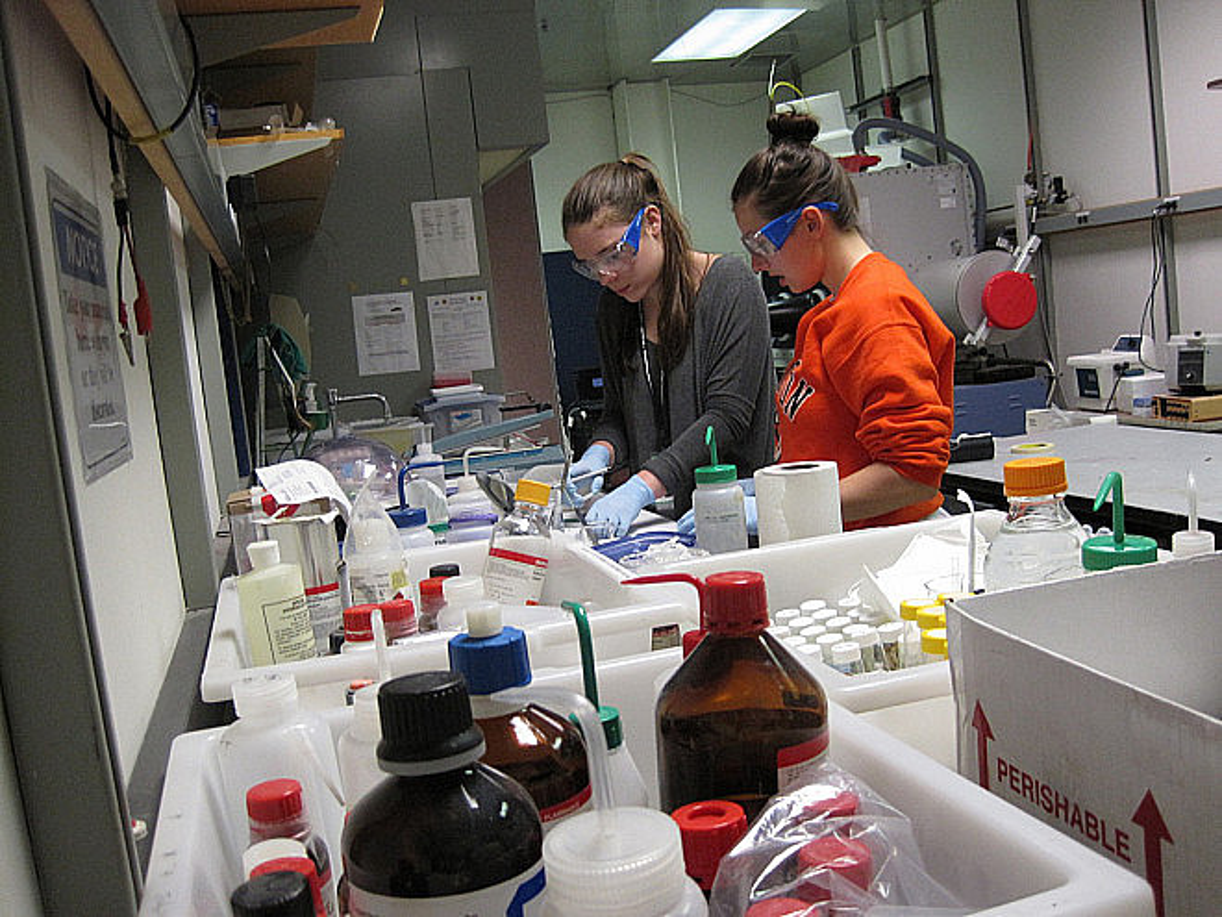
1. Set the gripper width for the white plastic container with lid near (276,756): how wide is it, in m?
0.11 meters.
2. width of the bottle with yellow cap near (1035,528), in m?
0.09 meters.
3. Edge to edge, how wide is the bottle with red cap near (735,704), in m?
0.14 meters.
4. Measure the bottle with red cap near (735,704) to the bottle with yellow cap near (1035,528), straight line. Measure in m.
0.63 meters.
